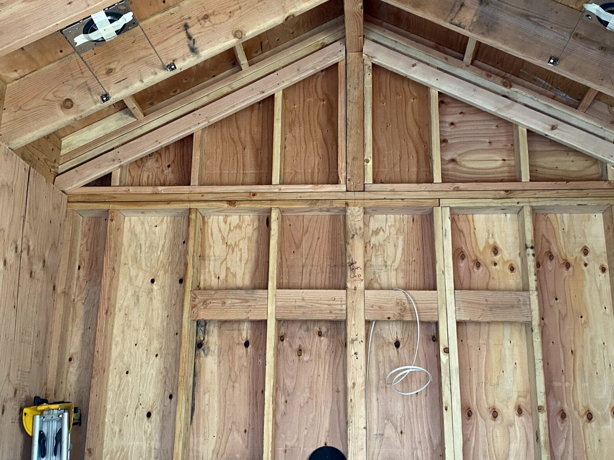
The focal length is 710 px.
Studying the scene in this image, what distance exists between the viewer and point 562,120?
154 inches

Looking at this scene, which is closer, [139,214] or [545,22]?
[545,22]

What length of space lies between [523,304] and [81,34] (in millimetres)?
2579

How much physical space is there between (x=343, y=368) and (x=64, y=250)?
169cm

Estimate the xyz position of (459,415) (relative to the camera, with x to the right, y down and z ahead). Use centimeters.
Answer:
(77, 94, 361)

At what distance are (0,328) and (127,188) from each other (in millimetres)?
1094

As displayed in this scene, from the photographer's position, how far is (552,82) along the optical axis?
3.88 metres

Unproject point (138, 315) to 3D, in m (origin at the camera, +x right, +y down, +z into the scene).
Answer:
(-0.94, 0.48, 3.98)

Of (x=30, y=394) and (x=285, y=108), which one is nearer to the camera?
(x=30, y=394)

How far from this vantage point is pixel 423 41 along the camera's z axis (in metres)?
4.10

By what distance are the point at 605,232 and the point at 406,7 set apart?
5.39ft

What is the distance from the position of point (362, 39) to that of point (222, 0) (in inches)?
33.4

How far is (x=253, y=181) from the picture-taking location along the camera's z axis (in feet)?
13.4

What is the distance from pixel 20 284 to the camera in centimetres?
348

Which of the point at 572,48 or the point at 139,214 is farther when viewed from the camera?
the point at 139,214

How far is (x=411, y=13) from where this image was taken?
12.5 ft

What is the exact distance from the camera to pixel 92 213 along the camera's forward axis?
4106 mm

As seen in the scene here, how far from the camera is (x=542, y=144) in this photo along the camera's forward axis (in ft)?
13.3

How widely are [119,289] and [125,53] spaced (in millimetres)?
1321

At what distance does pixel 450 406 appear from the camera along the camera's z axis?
11.9 feet

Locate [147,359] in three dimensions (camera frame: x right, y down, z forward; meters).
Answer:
(-0.87, 0.71, 3.92)
